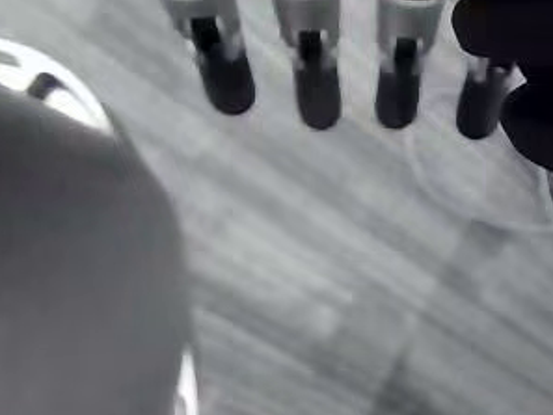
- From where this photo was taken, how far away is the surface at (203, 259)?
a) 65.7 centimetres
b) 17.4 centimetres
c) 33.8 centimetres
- a
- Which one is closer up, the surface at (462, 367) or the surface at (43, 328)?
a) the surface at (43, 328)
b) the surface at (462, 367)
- a
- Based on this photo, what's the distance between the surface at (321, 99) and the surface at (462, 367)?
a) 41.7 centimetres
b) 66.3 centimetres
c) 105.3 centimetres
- b
